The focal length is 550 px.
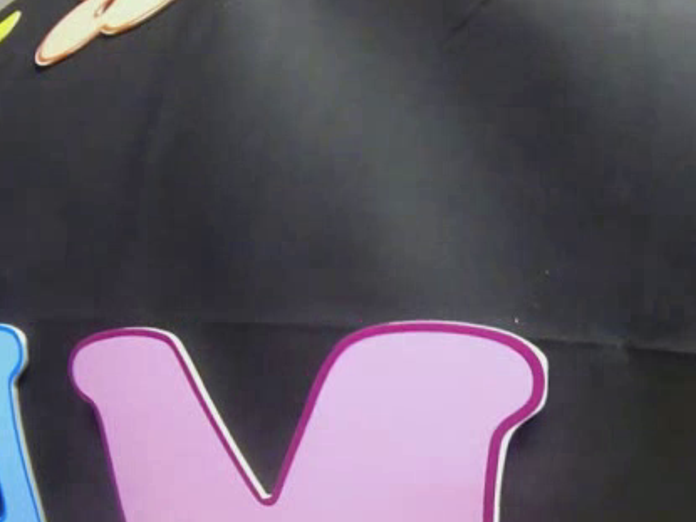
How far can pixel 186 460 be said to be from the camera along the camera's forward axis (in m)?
0.320

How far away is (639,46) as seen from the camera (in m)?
0.252

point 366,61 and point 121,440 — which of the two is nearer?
point 366,61

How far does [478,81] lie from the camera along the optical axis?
0.284m

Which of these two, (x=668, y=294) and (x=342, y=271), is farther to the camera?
(x=342, y=271)

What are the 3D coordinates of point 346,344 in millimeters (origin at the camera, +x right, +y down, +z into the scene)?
(-1, 50, 284)

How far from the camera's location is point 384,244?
28.6 centimetres

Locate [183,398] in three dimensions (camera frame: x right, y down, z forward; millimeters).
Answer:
(-108, 89, 323)

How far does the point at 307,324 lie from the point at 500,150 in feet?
0.477

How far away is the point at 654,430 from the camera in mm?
214

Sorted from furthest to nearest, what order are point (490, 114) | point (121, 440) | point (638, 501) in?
point (121, 440)
point (490, 114)
point (638, 501)

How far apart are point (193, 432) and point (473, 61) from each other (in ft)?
0.969

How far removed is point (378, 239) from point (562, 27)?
17.3cm

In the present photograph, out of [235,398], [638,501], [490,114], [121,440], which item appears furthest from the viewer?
[121,440]

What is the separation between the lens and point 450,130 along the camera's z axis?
0.284 meters

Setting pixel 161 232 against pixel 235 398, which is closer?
pixel 235 398

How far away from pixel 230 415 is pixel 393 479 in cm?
11.0

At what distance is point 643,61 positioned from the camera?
24.9 cm

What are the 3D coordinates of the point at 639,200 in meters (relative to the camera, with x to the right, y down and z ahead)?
(0.137, -0.041, 0.237)

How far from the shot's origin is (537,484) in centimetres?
23.4

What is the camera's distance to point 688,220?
0.226m

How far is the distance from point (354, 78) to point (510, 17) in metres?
0.098

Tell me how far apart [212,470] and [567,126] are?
303 millimetres
